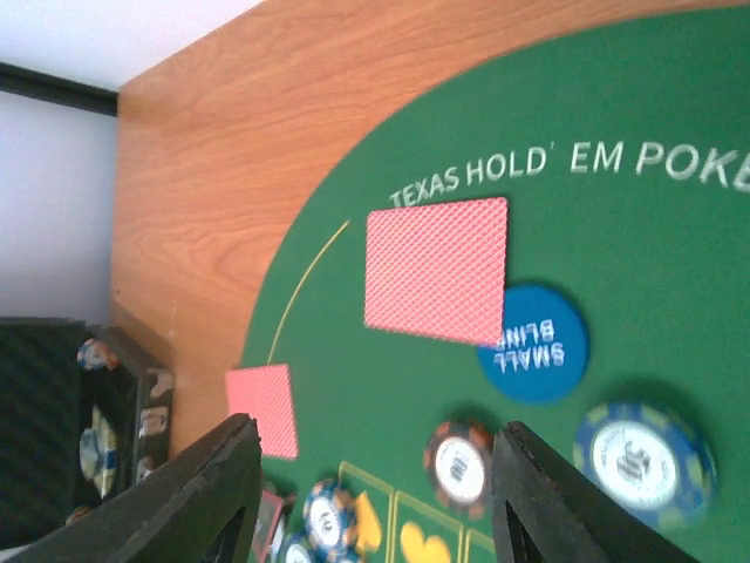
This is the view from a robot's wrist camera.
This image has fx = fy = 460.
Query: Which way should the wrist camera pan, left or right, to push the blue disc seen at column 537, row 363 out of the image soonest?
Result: Left.
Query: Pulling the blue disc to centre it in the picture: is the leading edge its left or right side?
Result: Left.
